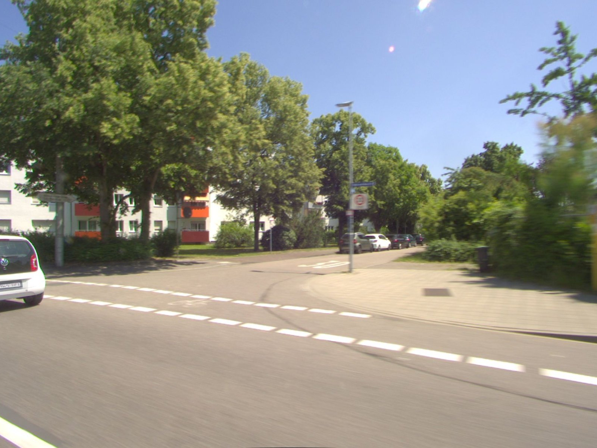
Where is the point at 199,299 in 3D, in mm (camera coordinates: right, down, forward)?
(-2337, 1718, 8605)

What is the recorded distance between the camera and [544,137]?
1070cm

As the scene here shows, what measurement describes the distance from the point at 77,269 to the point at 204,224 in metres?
27.0

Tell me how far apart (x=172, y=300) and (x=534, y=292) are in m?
8.51

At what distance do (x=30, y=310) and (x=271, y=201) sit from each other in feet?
68.2

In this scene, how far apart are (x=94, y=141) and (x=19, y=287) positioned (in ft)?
33.8

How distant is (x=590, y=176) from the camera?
9137 millimetres

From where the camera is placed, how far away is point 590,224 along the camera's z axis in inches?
375

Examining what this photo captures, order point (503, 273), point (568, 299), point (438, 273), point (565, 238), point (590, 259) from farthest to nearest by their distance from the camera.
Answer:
point (438, 273) > point (503, 273) > point (565, 238) > point (590, 259) > point (568, 299)

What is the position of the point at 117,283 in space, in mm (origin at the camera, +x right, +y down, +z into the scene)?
(-5520, 1746, 11010)

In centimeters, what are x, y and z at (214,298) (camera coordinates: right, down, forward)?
(-201, 172, 867)

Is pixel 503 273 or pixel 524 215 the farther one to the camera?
pixel 503 273

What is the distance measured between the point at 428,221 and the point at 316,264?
7345 mm

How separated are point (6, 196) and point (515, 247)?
134 ft

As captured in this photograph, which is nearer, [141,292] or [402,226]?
[141,292]

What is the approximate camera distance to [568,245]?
8.92m

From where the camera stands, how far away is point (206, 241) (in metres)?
42.0

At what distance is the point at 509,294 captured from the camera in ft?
28.4

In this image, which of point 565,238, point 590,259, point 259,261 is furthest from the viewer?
point 259,261

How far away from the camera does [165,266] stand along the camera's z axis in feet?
55.0

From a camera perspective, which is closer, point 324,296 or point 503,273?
point 324,296

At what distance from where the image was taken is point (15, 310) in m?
6.89

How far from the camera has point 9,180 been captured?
3423 cm
